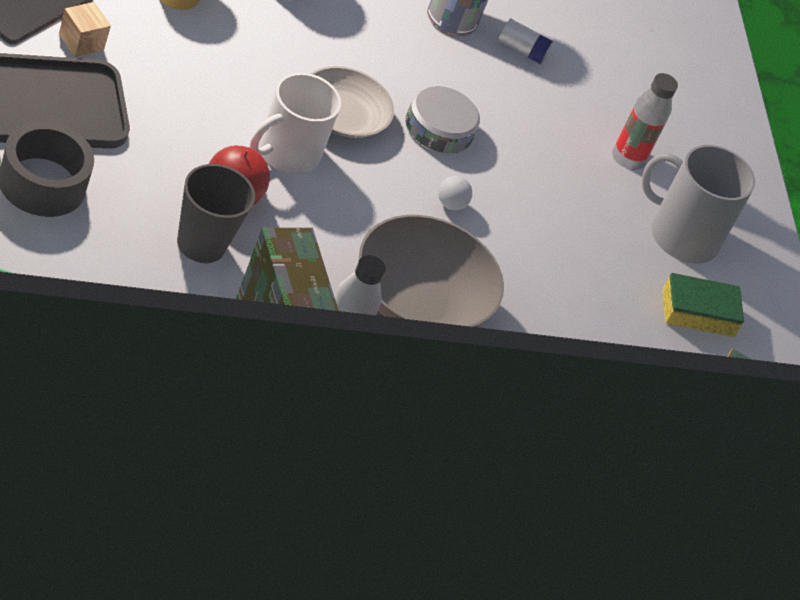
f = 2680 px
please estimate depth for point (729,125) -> Maybe 3.35 metres.
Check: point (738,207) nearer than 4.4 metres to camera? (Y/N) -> Y
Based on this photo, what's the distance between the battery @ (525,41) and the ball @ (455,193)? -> Estimated: 0.31 metres.
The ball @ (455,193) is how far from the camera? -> Maybe 3.08 metres.
